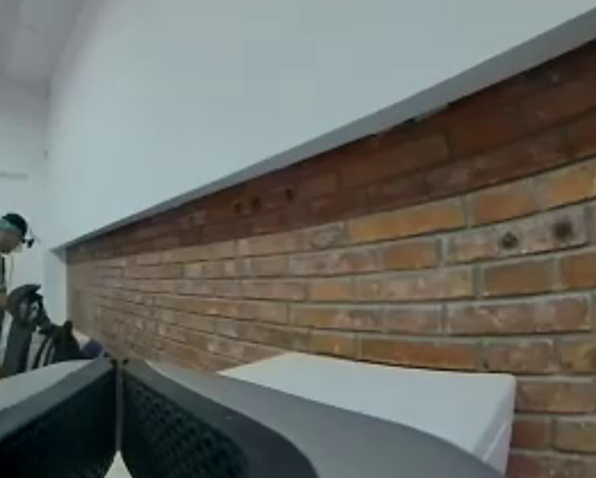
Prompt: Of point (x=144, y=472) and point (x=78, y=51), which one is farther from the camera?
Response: Point (x=78, y=51)

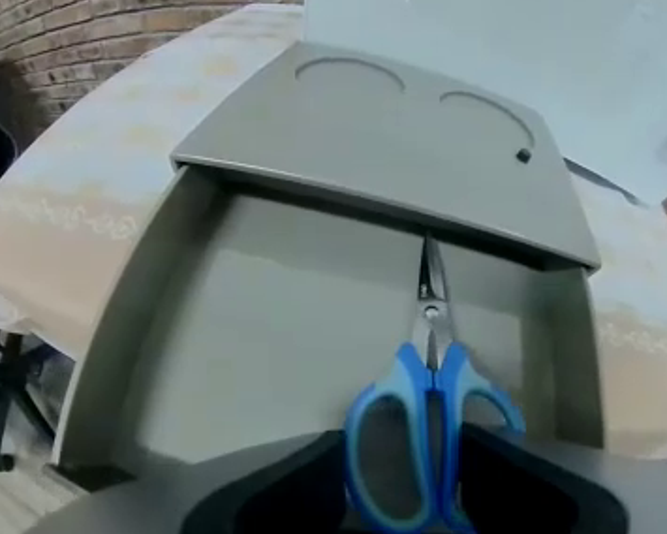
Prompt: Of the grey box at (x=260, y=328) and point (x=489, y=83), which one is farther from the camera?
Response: Point (x=489, y=83)

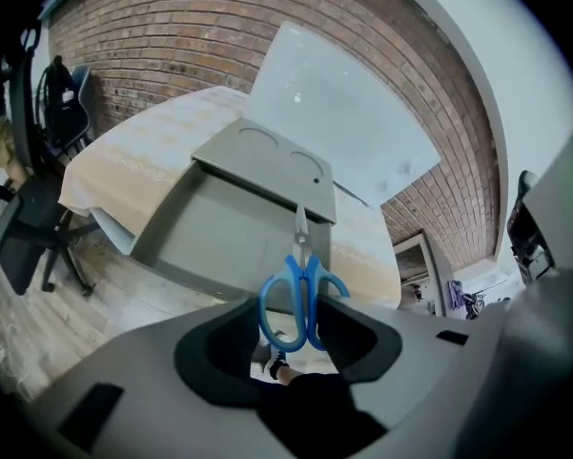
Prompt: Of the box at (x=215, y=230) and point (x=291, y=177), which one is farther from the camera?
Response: Point (x=291, y=177)

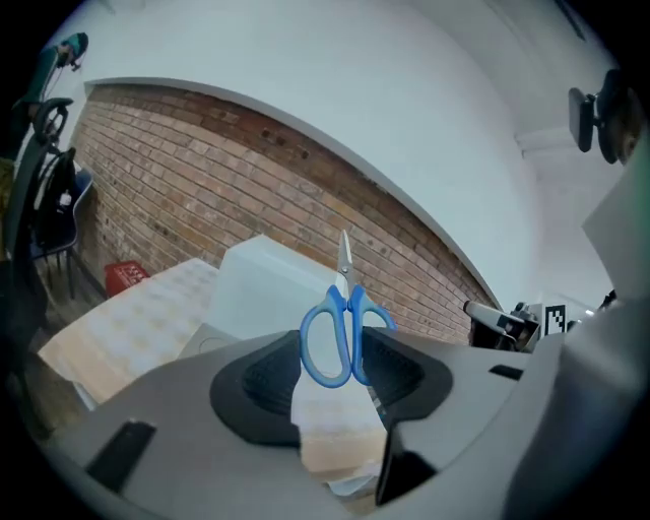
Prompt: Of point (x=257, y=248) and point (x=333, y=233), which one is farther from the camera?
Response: Point (x=333, y=233)

